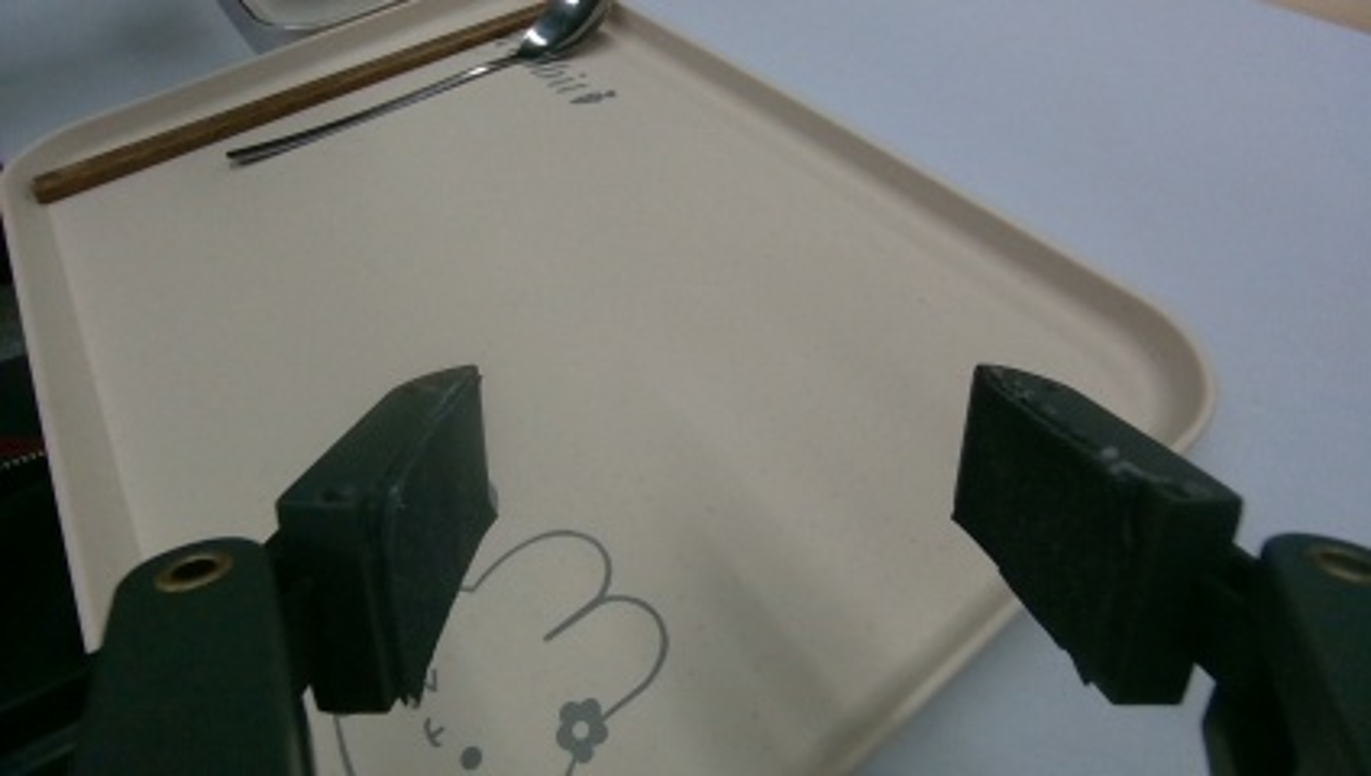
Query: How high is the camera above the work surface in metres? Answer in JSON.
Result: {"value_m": 0.161}
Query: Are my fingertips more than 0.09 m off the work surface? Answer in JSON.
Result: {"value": false}
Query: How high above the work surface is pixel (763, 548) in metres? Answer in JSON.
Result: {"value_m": 0.000}
